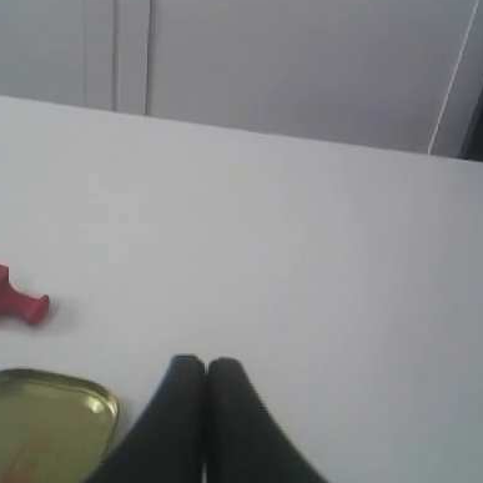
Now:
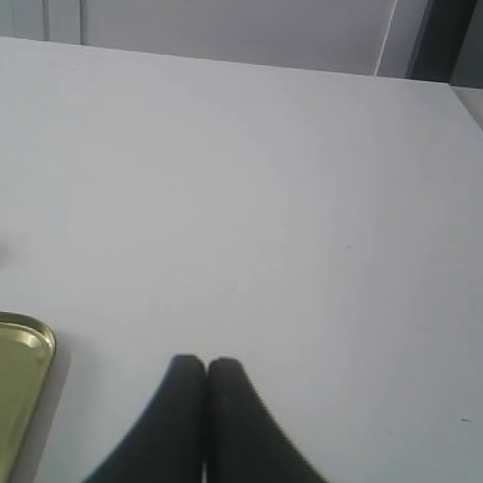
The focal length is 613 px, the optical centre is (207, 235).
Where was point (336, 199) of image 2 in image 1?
[389, 279]
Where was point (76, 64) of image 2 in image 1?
[144, 135]
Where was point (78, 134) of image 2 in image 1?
[143, 204]
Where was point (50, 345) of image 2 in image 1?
[113, 411]
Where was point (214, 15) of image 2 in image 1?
[273, 90]
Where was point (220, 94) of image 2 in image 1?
[277, 169]
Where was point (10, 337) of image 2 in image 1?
[77, 401]
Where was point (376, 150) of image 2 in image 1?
[429, 231]
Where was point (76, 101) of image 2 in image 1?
[143, 172]
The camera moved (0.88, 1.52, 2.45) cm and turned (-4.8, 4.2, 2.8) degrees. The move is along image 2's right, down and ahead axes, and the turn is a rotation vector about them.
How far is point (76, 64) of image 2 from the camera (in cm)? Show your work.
In image 1: (144, 135)
Lens distortion: small
Corrected for the turn = (144, 135) rotated by (4.8, -4.2, -2.8) degrees = (90, 84)
Disparity in y = 84 - 64 = 20 px
Pixels from centre = 84 - 235 = -151 px
Depth = (focal length × move down - pixels from centre × move ahead) / disparity = (613 × 1.52 - (-151) × 2.45) / 20 = (931.76 - (-369.95)) / 20 = 1301.71 / 20 = 65.1 cm
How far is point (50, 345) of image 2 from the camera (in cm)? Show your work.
In image 1: (113, 411)
Lens distortion: small
Corrected for the turn = (113, 411) rotated by (4.8, -4.2, -2.8) degrees = (76, 364)
Disparity in x = 76 - 50 = 26 px
Pixels from centre = 76 - 207 = -131 px
Depth = (focal length × move right - pixels from centre × move ahead) / disparity = (613 × 0.88 - (-131) × 2.45) / 26 = (539.44 - (-320.95)) / 26 = 860.39 / 26 = 33.1 cm
